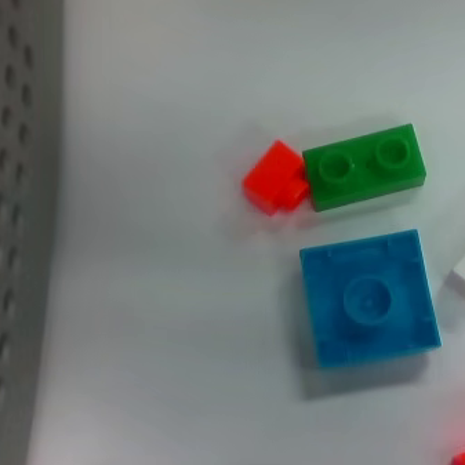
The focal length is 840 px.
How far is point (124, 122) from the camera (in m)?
0.248
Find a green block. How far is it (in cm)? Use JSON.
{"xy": [380, 163], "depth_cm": 22.7}
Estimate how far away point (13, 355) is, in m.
0.201
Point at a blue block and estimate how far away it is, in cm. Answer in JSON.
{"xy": [371, 311], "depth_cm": 22.1}
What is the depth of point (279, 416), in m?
0.227
